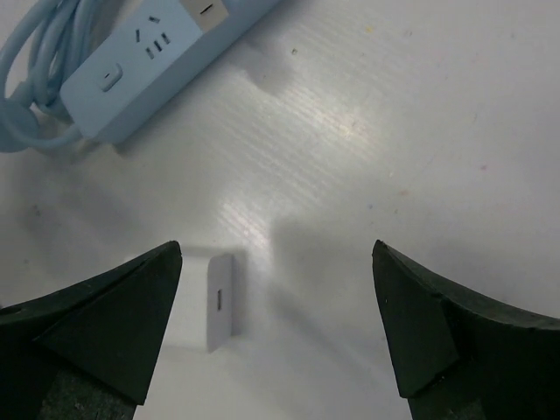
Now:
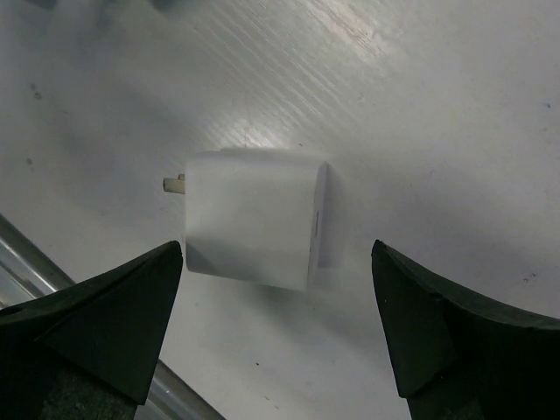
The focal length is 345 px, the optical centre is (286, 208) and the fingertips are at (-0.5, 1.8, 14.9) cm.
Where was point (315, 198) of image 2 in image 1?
[210, 280]
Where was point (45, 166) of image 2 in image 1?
[38, 265]
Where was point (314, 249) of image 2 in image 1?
[218, 321]
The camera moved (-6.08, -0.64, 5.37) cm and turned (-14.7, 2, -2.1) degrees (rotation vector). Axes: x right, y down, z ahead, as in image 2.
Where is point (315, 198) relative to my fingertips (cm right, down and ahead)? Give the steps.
Match in image 1: (210, 280)
Lens distortion: small
Corrected for the turn = (210, 280) rotated by (14.7, -2, 2.1) degrees = (198, 188)
Parallax in x = 198 - 315 = -117 px
Pixels from centre = 198 - 286 = -88 px
Depth = (focal length * move right - pixels from centre * move ahead) / parallax = (345 * (-6.08) - (-88) * 5.37) / (-117) = (-2097.6 - (-472.56)) / (-117) = -1625.04 / (-117) = 13.9 cm
Right of the camera = (x - centre x) * depth / focal length = (315 - 286) * 13.9 / 345 = 1.2 cm
Down from the camera = (y - centre y) * depth / focal length = (198 - 208) * 13.9 / 345 = -0.4 cm
Offset = (right, down, depth) - fingertips = (1.2, -0.4, 13.9) - (-0.5, 1.8, 14.9) = (1.7, -2.2, -1.0) cm
Between the fingers? no
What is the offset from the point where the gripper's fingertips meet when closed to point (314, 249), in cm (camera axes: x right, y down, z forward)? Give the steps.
Match in image 1: (218, 321)
Lens distortion: small
Corrected for the turn = (218, 321) rotated by (14.7, -2, 2.1) degrees = (207, 227)
Parallax in x = 207 - 314 = -107 px
Pixels from centre = 207 - 286 = -79 px
Depth = (focal length * move right - pixels from centre * move ahead) / parallax = (345 * (-6.08) - (-79) * 5.37) / (-107) = (-2097.6 - (-424.23)) / (-107) = -1673.37 / (-107) = 15.6 cm
Right of the camera = (x - centre x) * depth / focal length = (314 - 286) * 15.6 / 345 = 1.3 cm
Down from the camera = (y - centre y) * depth / focal length = (249 - 208) * 15.6 / 345 = 1.9 cm
Offset = (right, down, depth) - fingertips = (1.3, 1.9, 15.6) - (-0.5, 1.8, 14.9) = (1.8, 0.1, 0.7) cm
Between the fingers? yes
